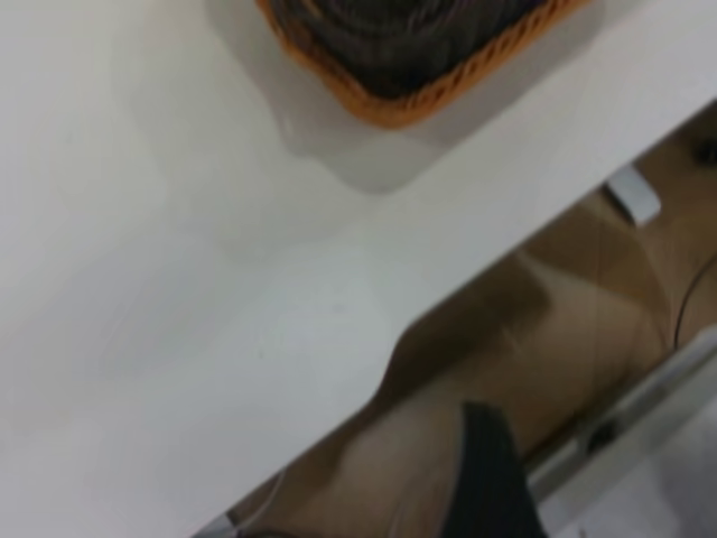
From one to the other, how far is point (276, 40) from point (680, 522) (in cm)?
57.8

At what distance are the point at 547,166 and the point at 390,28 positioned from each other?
0.536 feet

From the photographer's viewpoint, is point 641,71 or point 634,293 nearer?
point 641,71

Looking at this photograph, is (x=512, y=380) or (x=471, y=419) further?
(x=512, y=380)

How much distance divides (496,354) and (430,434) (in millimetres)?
183

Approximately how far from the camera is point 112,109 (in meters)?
0.48

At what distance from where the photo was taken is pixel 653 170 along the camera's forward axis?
130.3 centimetres

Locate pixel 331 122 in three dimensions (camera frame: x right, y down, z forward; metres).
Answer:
(-0.025, -0.109, 0.484)

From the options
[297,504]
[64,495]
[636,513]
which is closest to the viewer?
[64,495]

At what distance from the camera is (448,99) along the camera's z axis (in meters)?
0.43

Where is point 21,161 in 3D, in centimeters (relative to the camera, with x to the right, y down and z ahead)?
(-23.4, -7.8, 47.1)

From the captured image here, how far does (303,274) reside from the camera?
0.46m

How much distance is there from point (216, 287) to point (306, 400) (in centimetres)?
9.6

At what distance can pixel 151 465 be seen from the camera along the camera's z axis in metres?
0.43

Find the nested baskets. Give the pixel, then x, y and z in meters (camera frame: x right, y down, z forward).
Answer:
(415, 66), at (0.029, -0.127, 0.413)

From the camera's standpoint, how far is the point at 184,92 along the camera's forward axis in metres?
0.49

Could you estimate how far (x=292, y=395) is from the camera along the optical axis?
1.438ft

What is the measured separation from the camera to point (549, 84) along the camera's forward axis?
49.6 centimetres
